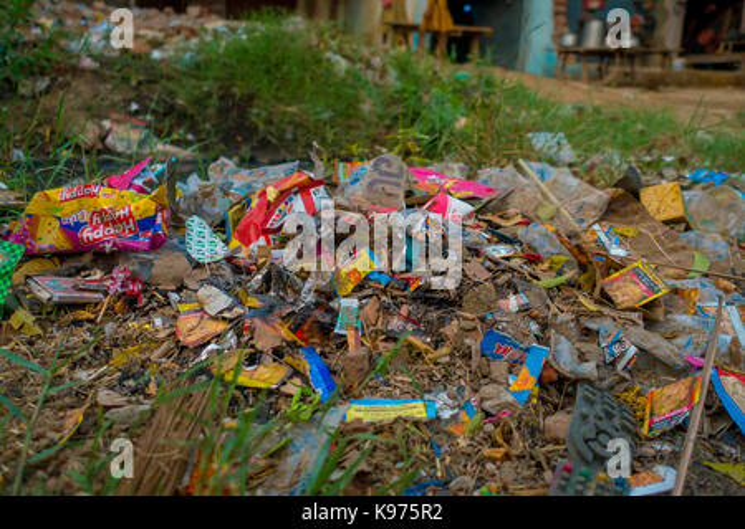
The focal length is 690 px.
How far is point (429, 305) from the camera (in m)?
0.708
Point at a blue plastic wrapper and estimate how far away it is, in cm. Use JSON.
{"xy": [318, 374], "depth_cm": 63.2}
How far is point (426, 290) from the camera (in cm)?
71.0
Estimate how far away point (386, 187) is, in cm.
85.9
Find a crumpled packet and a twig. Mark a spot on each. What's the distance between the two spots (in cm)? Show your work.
Crumpled packet: pixel (91, 220), depth ≈ 72.7 cm
Twig: pixel (699, 405), depth ≈ 57.7 cm
Difference in the image plane ≈ 59.6 cm
Depth difference = 72.7 - 57.7 = 15.0 cm
Distance = sqrt(difference in the image plane^2 + depth difference^2) = sqrt(59.6^2 + 15.0^2) = 61.5 cm
